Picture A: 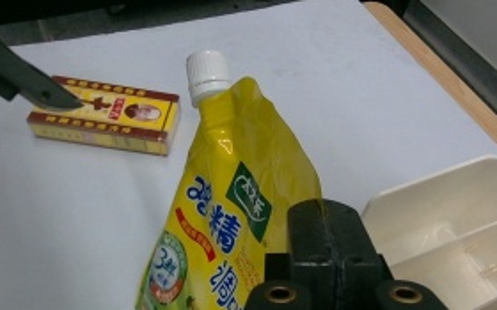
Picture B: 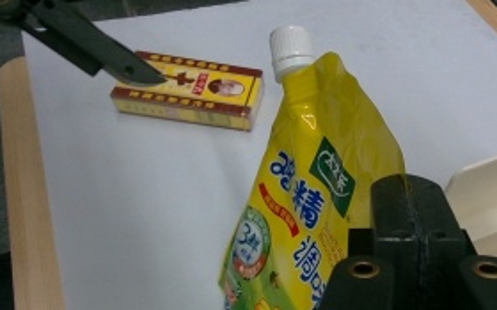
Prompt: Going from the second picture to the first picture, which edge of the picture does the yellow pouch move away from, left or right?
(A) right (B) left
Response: (A) right

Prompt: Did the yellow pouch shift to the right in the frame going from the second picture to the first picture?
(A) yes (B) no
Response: (B) no

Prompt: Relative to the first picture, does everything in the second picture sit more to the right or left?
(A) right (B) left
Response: (A) right

